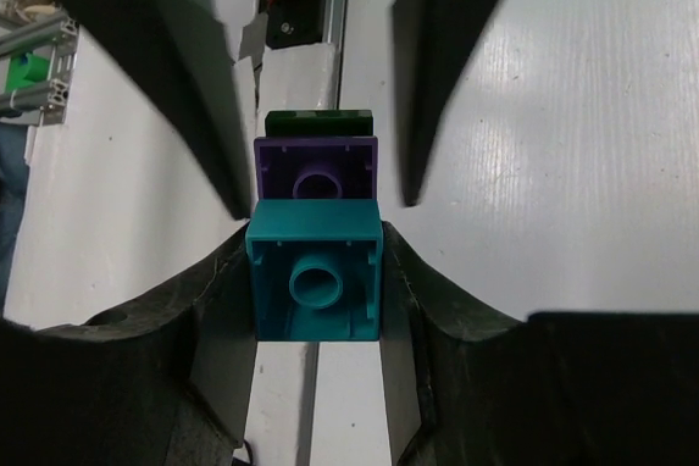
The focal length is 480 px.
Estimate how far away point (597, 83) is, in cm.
34.2
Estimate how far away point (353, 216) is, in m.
0.118
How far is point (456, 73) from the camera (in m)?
0.105
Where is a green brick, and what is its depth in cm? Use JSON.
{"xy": [283, 123], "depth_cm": 13.5}
